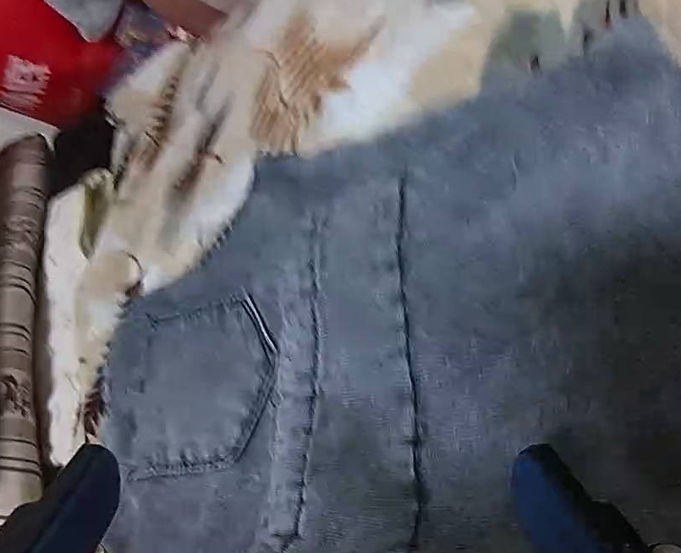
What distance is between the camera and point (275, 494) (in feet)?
0.671

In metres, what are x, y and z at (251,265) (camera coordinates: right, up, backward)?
(-0.052, 0.007, -0.302)

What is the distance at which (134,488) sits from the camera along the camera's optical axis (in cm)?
28.4

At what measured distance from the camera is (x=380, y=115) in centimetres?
25.9

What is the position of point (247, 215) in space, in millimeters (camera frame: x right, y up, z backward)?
(-59, 39, -326)

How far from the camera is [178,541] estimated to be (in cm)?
23.8

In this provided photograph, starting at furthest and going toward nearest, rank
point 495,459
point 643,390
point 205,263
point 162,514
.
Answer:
point 205,263
point 162,514
point 495,459
point 643,390

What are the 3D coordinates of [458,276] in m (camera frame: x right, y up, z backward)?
(0.038, 0.000, -0.166)

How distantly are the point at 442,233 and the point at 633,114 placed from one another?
7.6 cm

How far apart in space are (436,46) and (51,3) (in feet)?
2.311

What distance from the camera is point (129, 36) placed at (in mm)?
709

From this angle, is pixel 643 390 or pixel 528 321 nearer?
pixel 643 390

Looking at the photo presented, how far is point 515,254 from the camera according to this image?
151 mm

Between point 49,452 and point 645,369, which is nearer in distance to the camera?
point 645,369

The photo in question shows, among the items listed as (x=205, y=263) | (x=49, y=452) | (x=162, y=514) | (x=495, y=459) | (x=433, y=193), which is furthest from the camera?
(x=49, y=452)

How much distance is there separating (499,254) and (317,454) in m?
0.101

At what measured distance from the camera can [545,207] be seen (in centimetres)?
14.6

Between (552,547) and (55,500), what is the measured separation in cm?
9.7

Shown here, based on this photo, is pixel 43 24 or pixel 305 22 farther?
pixel 43 24

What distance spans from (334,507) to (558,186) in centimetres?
13.3

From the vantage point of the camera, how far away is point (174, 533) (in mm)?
243

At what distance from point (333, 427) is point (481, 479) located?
0.067 metres

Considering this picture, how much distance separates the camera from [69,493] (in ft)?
0.276
